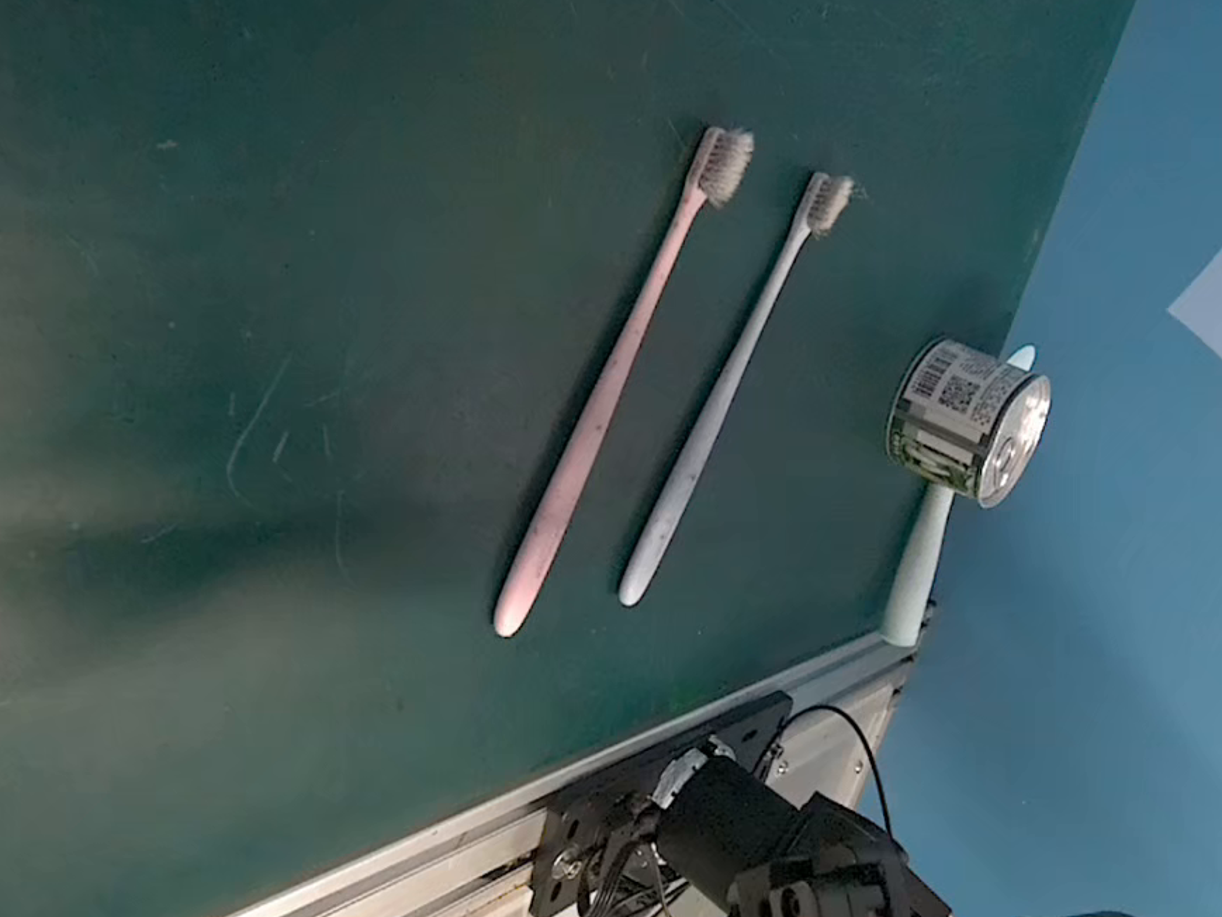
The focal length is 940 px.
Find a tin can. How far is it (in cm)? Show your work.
Position in the image: (970, 409)
Edge pixels: (899, 394), (1033, 449)
Size in the image = √((1033 - 899)² + (449 - 394)²) = 145 px
Actual size ≈ 8.2 cm
Depth = focal length · actual size / size in the image = 940 · 8.2 / 145 = 53.2 cm
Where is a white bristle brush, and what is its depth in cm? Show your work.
Position in the image: (727, 145)
Edge pixels: (509, 635), (733, 131)
Size in the image = √((733 - 509)² + (635 - 131)²) = 552 px
Actual size ≈ 18.5 cm
Depth = focal length · actual size / size in the image = 940 · 18.5 / 552 = 31.5 cm
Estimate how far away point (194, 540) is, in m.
0.243
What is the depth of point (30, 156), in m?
0.182
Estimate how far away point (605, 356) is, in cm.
33.5
